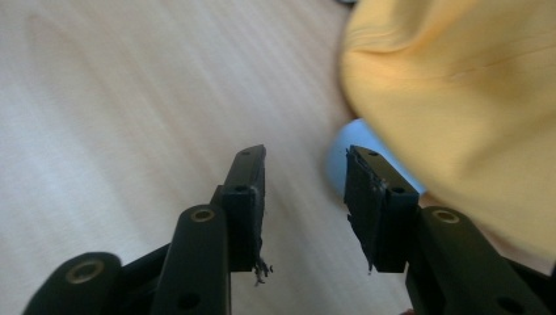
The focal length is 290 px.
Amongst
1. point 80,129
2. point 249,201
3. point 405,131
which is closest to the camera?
point 249,201

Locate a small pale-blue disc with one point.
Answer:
(344,154)

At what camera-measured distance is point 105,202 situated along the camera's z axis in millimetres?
120

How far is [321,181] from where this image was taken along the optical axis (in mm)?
145

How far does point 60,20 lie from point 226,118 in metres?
0.09

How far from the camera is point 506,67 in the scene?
0.539ft

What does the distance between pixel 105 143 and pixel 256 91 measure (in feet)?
0.25

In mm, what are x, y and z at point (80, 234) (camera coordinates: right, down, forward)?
(-80, 31, 114)

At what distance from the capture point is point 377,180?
3.16 inches

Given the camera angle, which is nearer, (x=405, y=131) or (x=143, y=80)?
(x=143, y=80)

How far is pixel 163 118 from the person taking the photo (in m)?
0.14

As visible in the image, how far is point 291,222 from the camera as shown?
13.6 centimetres

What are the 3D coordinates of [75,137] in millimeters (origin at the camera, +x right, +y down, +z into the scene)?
(-88, -9, 123)

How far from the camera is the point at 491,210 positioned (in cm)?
15.4

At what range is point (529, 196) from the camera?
15.2cm

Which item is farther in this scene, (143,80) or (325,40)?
(325,40)

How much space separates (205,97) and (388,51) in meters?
0.11

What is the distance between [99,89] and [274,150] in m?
0.09
